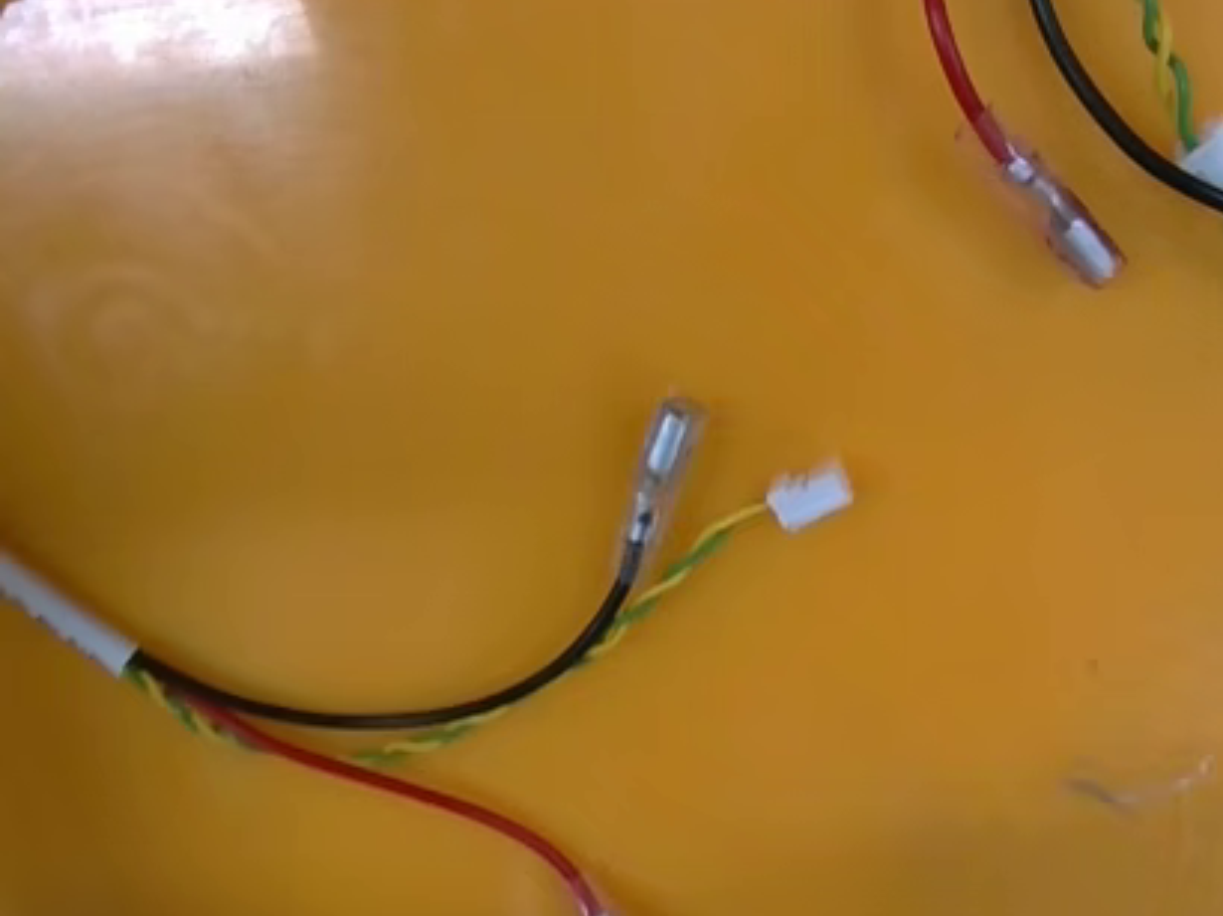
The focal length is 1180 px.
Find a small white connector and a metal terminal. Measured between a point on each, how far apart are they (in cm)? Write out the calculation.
Small white connector: pixel (803, 499), depth ~ 13.3 cm
Metal terminal: pixel (672, 434), depth ~ 13.0 cm
Offset across the image ~ 1.6 cm
Depth offset = 13.3 - 13.0 = 0.3 cm
Distance = sqrt(offset across the image**2 + depth offset**2) = sqrt(1.6**2 + 0.3**2) = 1.6 cm
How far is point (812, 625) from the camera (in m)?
0.142
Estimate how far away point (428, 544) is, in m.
0.143
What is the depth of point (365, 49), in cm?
12.5
